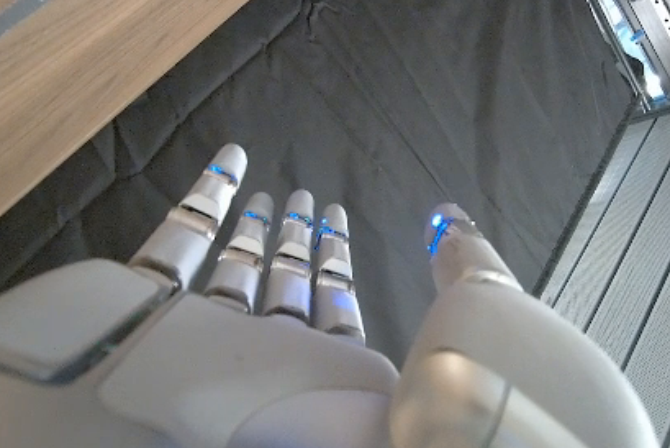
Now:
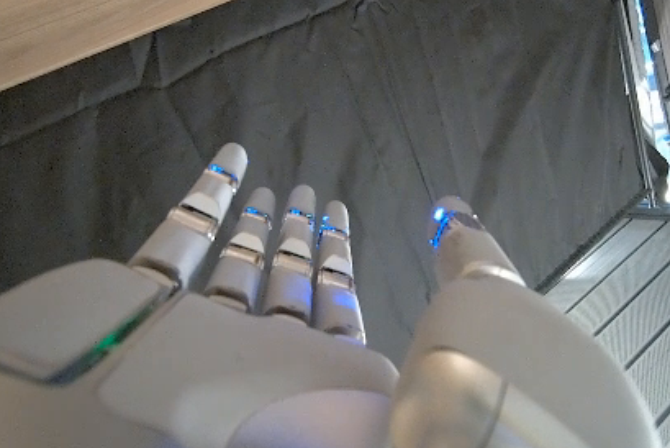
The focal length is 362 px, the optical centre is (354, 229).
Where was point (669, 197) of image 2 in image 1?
[652, 94]
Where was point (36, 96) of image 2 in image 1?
[13, 229]
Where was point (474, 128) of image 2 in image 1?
[458, 97]
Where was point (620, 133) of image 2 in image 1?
[596, 50]
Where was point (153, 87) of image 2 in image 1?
[129, 175]
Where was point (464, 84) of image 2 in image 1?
[435, 57]
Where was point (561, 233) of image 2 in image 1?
[571, 169]
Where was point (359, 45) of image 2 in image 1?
[322, 56]
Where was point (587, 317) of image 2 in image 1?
[610, 238]
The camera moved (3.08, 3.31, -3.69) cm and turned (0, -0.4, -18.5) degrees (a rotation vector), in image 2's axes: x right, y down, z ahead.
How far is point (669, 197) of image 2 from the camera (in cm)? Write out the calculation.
In image 1: (652, 94)
Lens distortion: small, but non-square pixels can throw off triangulation
Estimated depth ~ 200.1 cm
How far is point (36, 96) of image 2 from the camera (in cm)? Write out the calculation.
In image 1: (13, 229)
Lens distortion: small, but non-square pixels can throw off triangulation
Estimated depth ~ 49.5 cm
